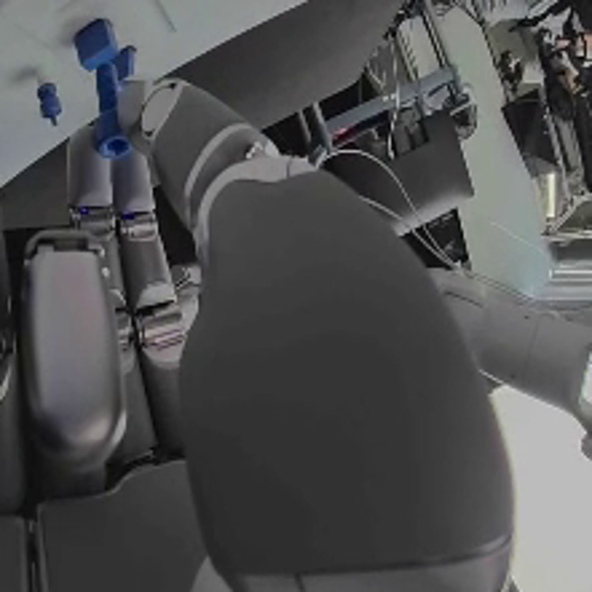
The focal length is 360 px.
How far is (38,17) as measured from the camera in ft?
0.41

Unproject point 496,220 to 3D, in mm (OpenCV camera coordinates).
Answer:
(1875, -501, 3095)

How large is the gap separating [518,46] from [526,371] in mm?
2919

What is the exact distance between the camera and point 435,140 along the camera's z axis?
1.48 meters

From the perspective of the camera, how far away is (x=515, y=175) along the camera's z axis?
297.2 cm

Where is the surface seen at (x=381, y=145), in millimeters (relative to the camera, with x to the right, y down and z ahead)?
(393, -519, 1535)

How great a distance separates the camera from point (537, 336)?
45.4cm

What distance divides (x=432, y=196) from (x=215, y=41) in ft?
4.69

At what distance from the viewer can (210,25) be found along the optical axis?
0.23 metres

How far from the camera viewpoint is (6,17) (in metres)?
0.11

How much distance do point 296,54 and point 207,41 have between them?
161mm

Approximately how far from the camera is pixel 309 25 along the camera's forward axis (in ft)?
1.07

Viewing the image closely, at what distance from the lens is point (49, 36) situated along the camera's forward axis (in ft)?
0.46

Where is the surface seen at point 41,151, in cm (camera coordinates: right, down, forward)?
(-22.9, -10.4, 26.1)

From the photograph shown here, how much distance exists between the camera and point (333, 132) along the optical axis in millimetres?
1350

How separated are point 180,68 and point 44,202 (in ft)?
0.87
